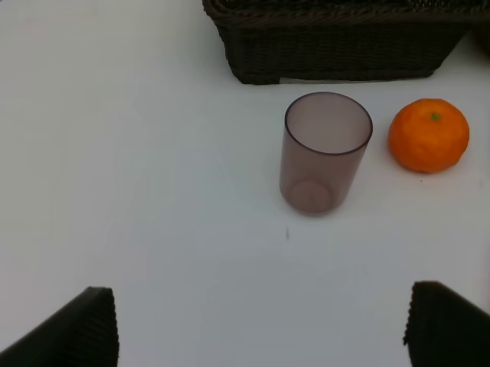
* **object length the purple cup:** 11.1 cm
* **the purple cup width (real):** 6.5 cm
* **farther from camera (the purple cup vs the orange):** The orange
